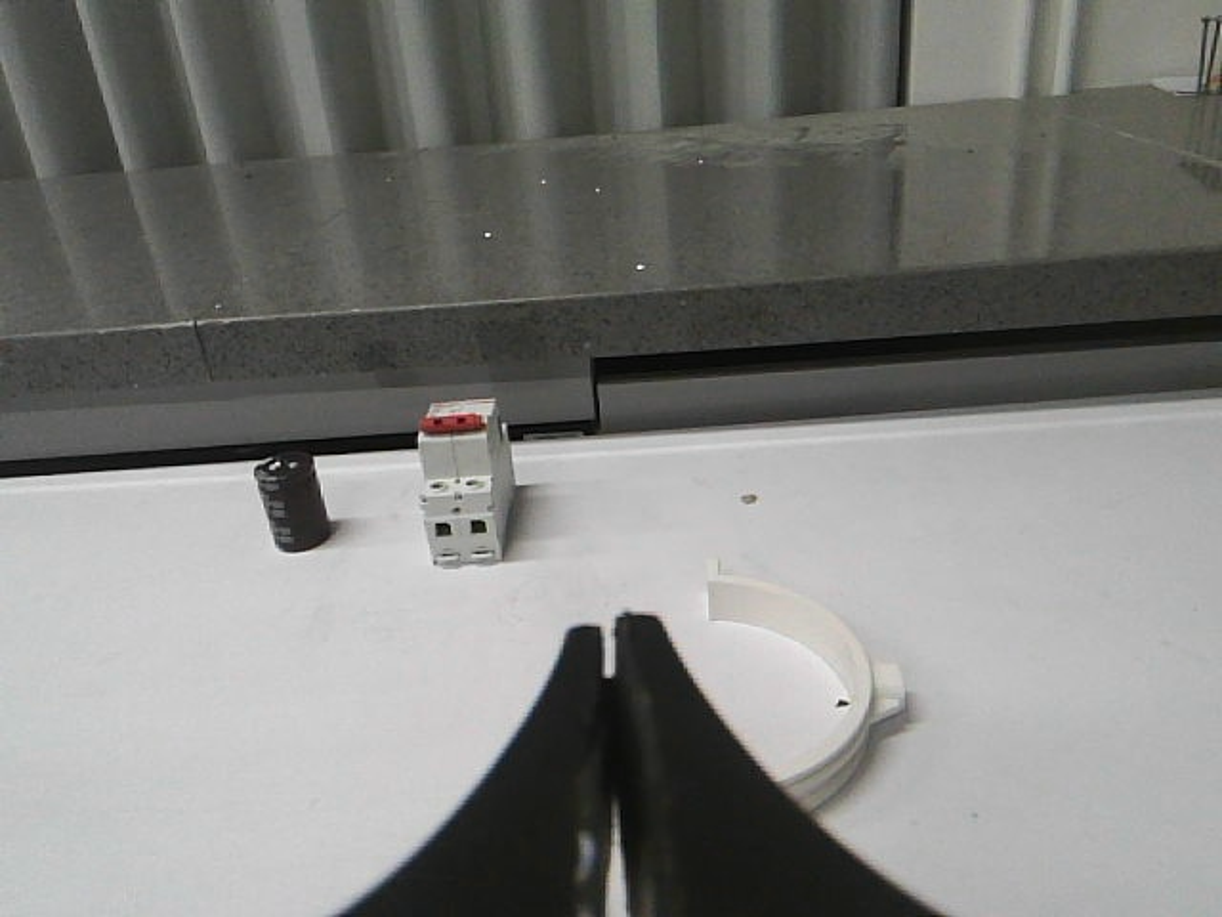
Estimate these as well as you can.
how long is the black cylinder About 0.05 meters.
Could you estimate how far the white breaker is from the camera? 0.46 meters, roughly.
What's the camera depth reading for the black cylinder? Looks like 0.49 meters.
